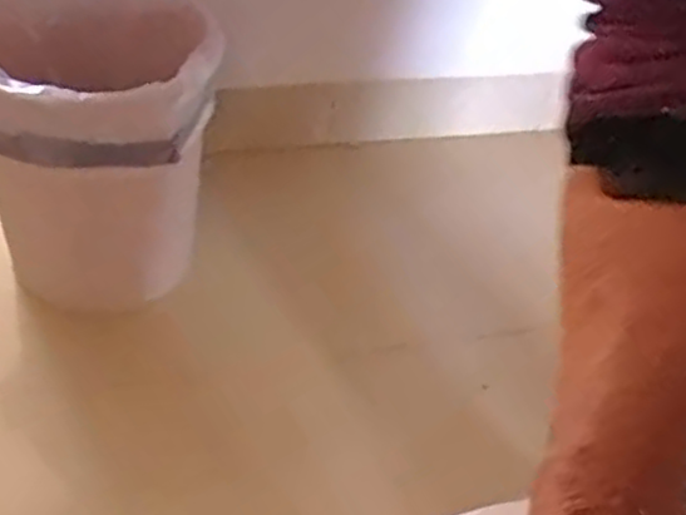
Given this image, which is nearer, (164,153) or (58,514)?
(164,153)

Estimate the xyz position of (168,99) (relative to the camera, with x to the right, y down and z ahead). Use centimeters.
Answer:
(-15.7, -14.2, 78.7)

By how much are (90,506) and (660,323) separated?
87.5 centimetres

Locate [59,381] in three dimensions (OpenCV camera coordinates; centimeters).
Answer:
(-30.9, 13.5, 94.7)

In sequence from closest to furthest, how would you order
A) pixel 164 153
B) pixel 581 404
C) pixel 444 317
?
pixel 581 404, pixel 164 153, pixel 444 317

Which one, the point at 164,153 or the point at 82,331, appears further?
the point at 82,331

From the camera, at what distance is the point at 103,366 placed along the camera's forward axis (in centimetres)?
96.1

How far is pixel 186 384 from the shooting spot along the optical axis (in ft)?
3.293

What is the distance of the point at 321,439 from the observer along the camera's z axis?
1.076 meters

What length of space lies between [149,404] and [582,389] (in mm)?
794

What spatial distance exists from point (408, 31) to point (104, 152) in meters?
0.510

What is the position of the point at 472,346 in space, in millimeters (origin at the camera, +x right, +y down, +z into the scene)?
(149, 103, 1022)

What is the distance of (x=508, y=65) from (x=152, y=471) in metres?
0.739

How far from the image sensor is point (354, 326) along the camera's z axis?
102.6cm

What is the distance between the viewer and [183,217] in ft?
2.973

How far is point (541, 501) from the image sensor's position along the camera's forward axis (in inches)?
10.71

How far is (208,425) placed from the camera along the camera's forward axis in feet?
3.391

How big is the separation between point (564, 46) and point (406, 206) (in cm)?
39.8

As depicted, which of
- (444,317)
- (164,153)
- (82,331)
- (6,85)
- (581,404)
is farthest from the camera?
(444,317)

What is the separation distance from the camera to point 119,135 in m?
0.790

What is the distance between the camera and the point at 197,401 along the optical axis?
101.8 centimetres

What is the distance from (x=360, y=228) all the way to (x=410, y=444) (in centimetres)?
27.8

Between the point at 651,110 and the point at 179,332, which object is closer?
the point at 651,110
